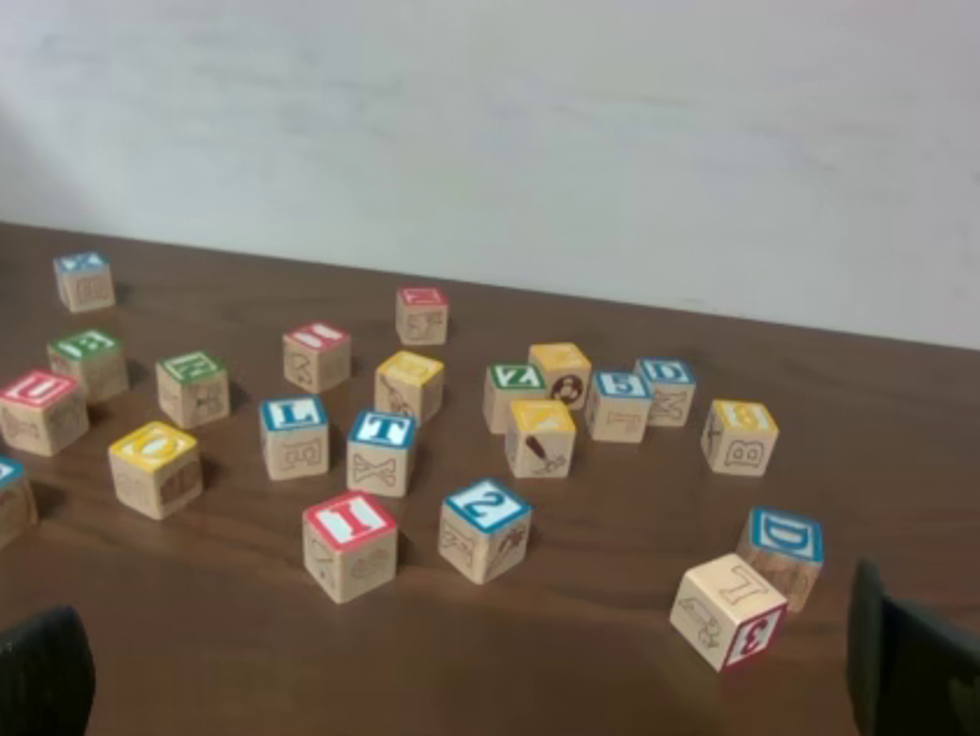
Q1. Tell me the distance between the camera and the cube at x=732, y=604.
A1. 0.297 m.

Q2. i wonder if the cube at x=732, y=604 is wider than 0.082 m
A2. No.

